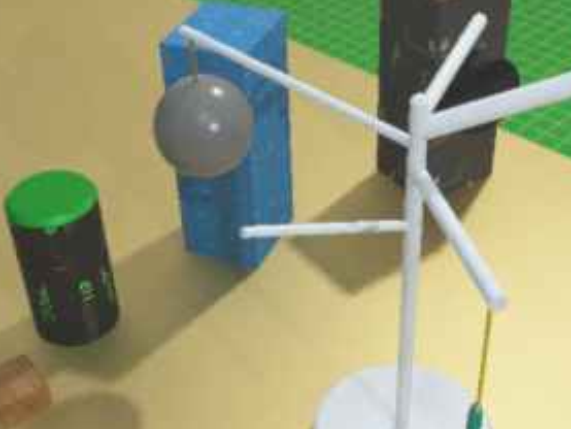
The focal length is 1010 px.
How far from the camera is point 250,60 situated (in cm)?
59.2

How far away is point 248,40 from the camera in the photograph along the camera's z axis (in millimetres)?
714

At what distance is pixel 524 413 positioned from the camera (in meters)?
0.684

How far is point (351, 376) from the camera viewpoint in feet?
2.284

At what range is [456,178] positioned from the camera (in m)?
0.874

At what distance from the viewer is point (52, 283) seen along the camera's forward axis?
70.3 centimetres

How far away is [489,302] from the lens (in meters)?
0.432
